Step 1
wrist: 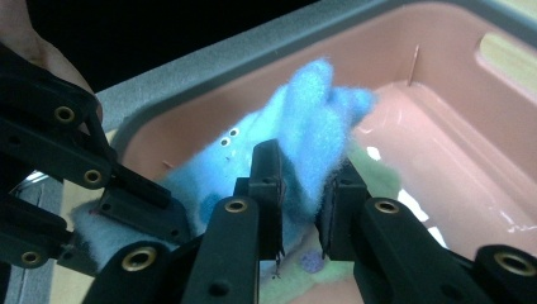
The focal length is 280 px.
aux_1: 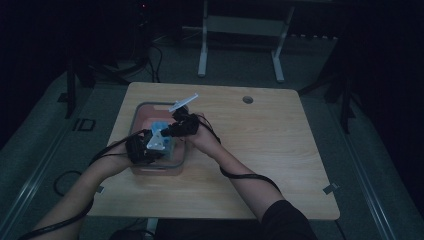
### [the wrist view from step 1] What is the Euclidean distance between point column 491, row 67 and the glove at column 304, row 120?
178 millimetres.

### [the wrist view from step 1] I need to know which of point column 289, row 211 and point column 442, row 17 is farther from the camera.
Point column 442, row 17.

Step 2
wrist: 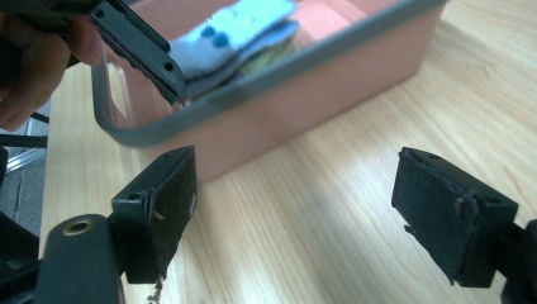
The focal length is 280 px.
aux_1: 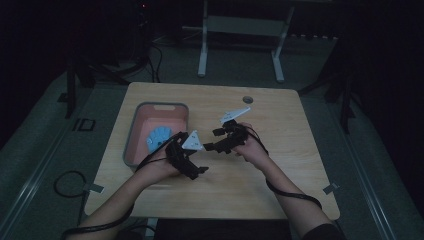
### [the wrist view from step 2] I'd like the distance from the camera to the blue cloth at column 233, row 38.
210 millimetres.

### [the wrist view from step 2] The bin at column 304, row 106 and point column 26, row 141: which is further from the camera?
Point column 26, row 141.

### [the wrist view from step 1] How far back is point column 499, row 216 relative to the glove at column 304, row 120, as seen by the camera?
92 millimetres.

